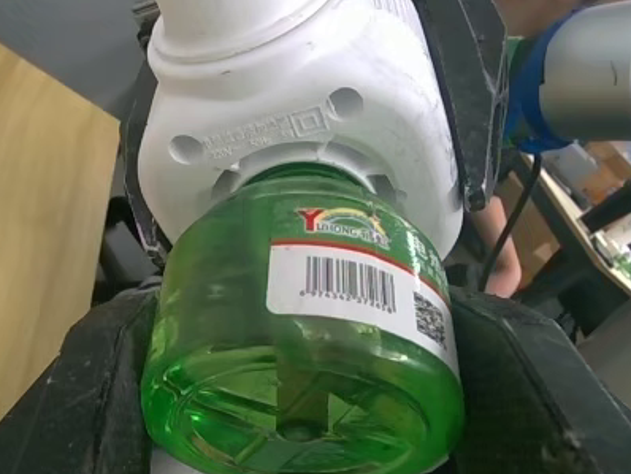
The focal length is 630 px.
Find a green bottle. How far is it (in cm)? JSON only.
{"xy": [300, 373], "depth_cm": 7.2}
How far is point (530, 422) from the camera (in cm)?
6.5
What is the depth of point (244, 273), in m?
0.076
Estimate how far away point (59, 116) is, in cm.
53.0
